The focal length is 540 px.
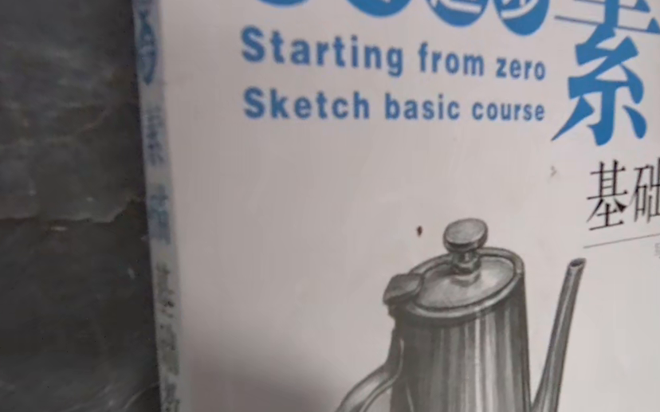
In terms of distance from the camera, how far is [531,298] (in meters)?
0.129

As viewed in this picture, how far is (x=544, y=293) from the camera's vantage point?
13.1cm

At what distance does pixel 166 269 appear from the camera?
0.322 ft

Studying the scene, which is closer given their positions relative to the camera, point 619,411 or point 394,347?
point 394,347

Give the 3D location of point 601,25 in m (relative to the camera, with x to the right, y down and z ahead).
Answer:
(0.068, -0.042, 0.130)

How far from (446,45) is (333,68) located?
0.084 feet

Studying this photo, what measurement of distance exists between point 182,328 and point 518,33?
0.298ft

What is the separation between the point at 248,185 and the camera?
0.098 metres

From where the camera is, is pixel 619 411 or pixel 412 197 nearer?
pixel 412 197

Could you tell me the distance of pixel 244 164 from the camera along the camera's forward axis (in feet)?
0.318

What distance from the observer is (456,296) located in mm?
118

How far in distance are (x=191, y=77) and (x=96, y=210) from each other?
2.8 centimetres

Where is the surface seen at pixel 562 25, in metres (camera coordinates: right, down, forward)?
(0.055, -0.040, 0.124)

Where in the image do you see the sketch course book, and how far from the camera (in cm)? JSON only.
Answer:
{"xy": [434, 181], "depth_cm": 11.1}

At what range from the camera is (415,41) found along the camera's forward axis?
0.348ft

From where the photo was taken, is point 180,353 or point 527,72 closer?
point 180,353

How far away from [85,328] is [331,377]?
0.152 feet

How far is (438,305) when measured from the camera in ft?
0.382
